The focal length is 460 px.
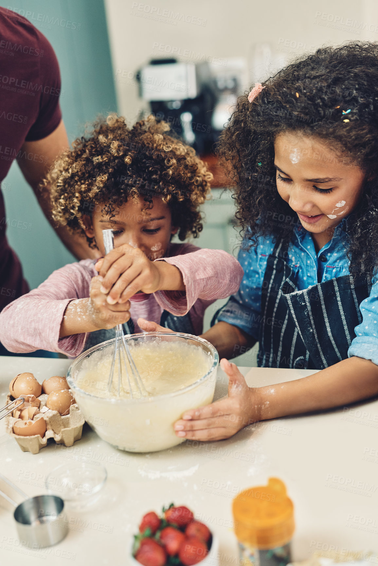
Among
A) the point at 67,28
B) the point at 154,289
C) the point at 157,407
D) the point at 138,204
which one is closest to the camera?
the point at 157,407

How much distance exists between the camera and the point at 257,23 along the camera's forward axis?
2.95m

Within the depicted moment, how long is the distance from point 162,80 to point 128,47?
55 cm

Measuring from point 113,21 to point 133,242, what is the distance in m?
2.69

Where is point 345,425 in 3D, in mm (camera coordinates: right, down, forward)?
(268, 245, 783)

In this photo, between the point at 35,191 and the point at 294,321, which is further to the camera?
the point at 35,191

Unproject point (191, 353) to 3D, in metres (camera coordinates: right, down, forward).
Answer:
(0.00, 0.14, 0.88)

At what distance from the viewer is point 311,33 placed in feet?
9.45

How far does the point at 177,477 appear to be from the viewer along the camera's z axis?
2.26ft

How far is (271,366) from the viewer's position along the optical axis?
4.16ft

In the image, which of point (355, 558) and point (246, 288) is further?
point (246, 288)

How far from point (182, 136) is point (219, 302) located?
1.06 meters

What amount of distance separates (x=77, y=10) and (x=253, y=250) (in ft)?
6.70

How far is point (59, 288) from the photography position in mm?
1106

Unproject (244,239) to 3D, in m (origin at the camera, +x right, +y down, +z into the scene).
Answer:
(0.15, -0.12, 1.26)

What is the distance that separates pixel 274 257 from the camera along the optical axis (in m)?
1.21

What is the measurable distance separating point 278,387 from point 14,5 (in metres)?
2.01

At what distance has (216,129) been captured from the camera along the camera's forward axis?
309cm

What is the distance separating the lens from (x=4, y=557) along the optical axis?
0.59 metres

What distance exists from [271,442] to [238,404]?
3.1 inches

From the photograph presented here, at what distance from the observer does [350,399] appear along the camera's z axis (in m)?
0.83

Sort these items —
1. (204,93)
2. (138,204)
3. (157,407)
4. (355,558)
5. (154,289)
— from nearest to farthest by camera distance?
(355,558), (157,407), (154,289), (138,204), (204,93)

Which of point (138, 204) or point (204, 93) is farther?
point (204, 93)
